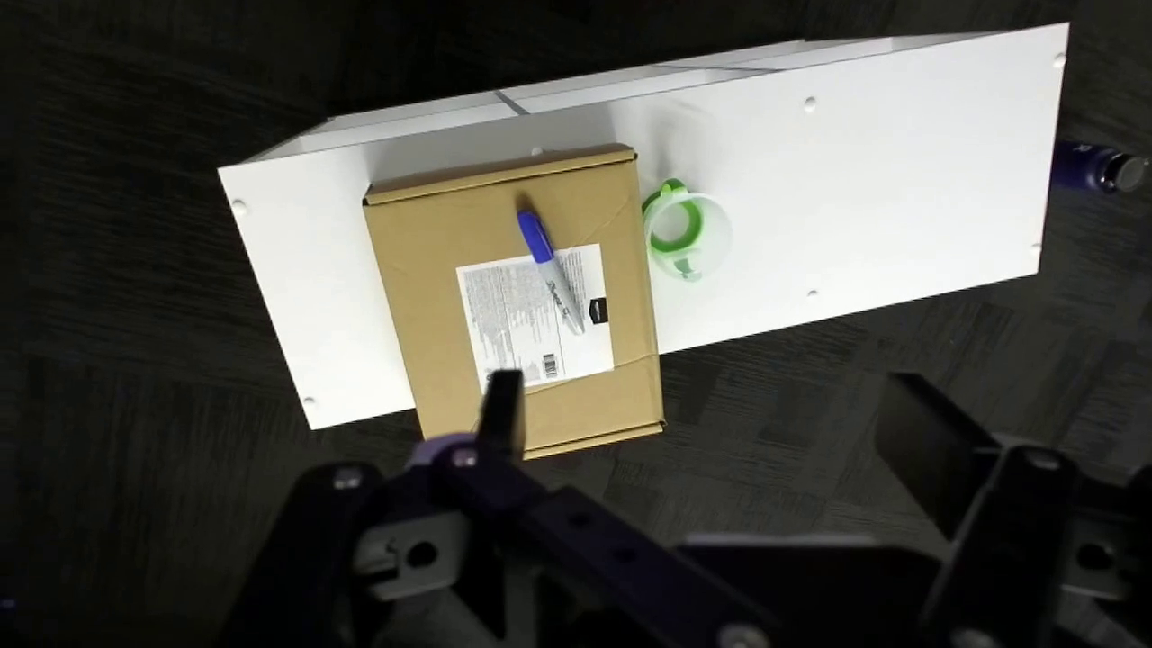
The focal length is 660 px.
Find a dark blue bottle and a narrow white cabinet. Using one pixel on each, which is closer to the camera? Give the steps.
Dark blue bottle: pixel (1094, 169), depth ≈ 124.9 cm
Narrow white cabinet: pixel (900, 172), depth ≈ 75.3 cm
Depths: 75.3 < 124.9
Closer: narrow white cabinet
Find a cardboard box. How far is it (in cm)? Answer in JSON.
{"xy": [432, 270], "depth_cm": 61.7}
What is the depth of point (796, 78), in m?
0.694
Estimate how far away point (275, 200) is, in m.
0.652
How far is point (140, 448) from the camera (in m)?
1.387
